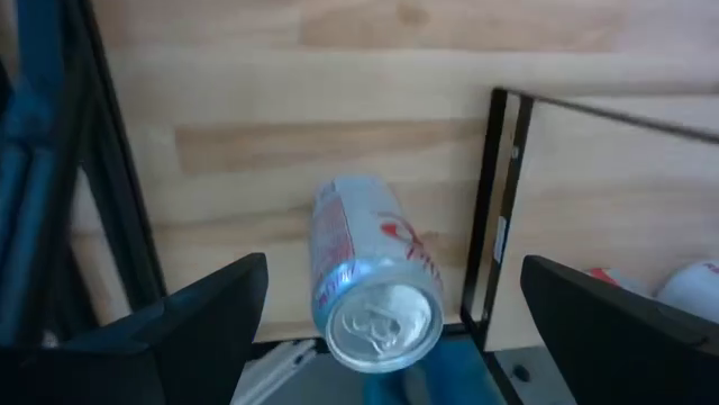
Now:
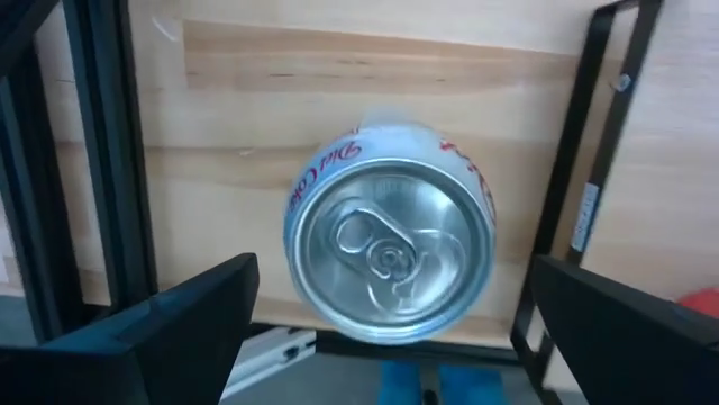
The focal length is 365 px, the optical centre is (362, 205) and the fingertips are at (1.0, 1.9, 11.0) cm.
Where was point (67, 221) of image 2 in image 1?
[88, 292]
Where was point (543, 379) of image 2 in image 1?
[484, 343]
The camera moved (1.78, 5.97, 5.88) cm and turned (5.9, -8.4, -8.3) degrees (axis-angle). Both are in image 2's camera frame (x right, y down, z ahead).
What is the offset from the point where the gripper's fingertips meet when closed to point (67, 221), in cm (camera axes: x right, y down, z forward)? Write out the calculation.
Match in image 1: (88, 292)
Lens distortion: small
Corrected for the turn = (88, 292) rotated by (-5.9, 8.4, 8.3) degrees = (147, 288)
Disparity in x = 147 - 67 = 80 px
Pixels from centre = 147 - 362 = -215 px
Depth = (focal length * move right - pixels from centre * move ahead) / disparity = (365 * 1.78 - (-215) * 5.88) / 80 = (649.7 - (-1264.2)) / 80 = 1913.9 / 80 = 23.9 cm
Right of the camera ≈ -19.6 cm
Down from the camera ≈ 1.0 cm
From the fingertips = (right, down, depth) - fingertips = (-19.6, 1.0, 23.9) - (1.0, 1.9, 11.0) = (-20.6, -0.9, 12.9) cm
Between the fingers? no
